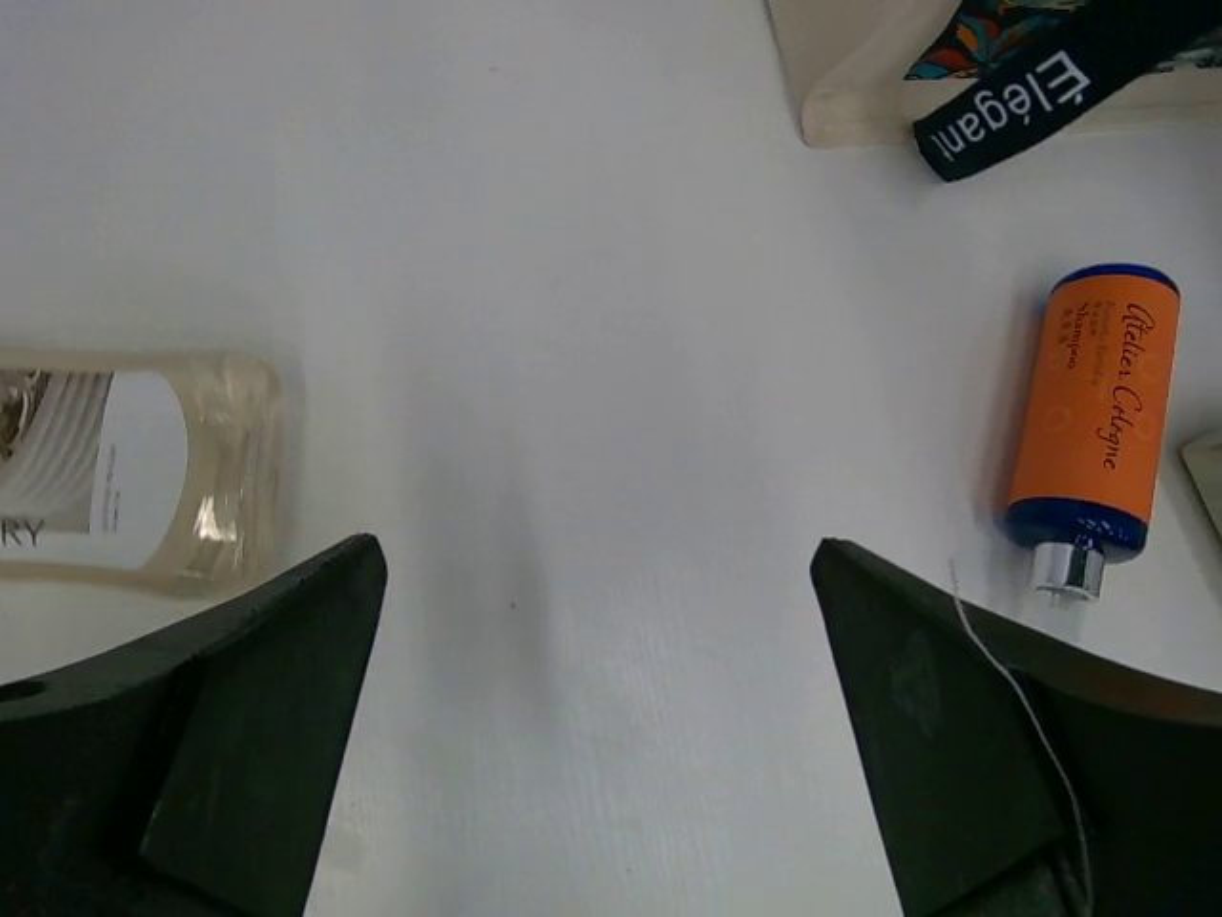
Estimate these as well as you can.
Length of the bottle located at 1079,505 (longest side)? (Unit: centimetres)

Approx. 15.9 centimetres

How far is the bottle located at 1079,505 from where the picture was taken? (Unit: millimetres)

Approx. 318 millimetres

